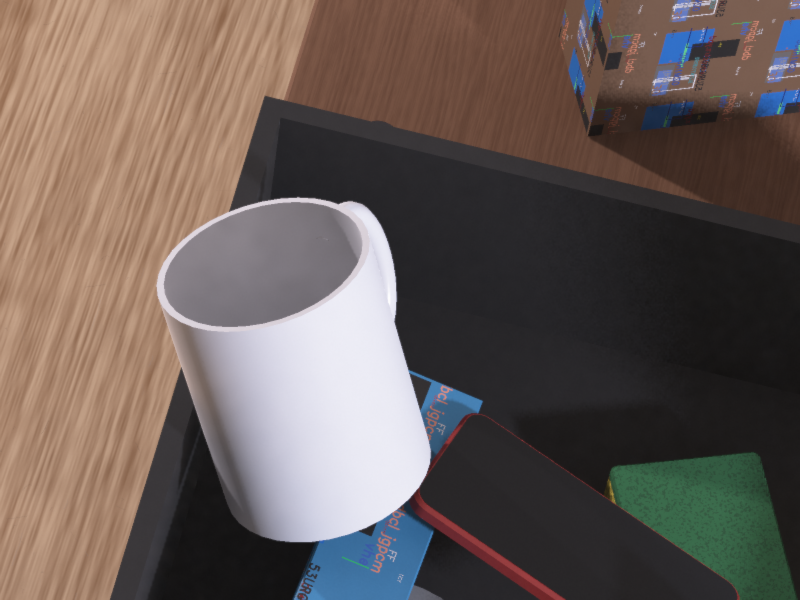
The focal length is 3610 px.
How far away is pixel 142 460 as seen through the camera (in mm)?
2442

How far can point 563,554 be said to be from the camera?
1.535 meters

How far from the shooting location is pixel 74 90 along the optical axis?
2.604 meters

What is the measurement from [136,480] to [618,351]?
0.793 m

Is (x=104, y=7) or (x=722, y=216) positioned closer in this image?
(x=722, y=216)

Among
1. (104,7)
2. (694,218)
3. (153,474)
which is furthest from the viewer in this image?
(104,7)

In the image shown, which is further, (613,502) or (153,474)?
(613,502)

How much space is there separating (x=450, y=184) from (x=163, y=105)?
100.8cm

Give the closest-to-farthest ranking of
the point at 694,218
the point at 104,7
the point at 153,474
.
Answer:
the point at 153,474
the point at 694,218
the point at 104,7

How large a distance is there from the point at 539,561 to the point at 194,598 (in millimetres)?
170

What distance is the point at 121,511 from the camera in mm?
2419

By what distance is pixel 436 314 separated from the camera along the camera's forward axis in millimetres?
1698

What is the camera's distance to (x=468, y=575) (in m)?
1.623

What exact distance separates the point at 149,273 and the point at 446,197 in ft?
3.012

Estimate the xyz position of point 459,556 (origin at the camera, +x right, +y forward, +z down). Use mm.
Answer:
(27, 1628, 116)

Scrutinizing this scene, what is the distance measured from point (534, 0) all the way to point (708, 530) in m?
0.328

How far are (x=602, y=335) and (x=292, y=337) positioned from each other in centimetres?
28.4

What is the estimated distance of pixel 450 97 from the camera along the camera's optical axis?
69.79 inches

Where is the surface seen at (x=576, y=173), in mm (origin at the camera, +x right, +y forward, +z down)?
(78, 1607, -56)

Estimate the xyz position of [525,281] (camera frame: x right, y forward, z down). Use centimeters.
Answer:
(5.8, 166.9, -0.9)

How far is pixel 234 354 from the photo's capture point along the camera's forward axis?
4.752 feet

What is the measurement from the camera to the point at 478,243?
1.652m
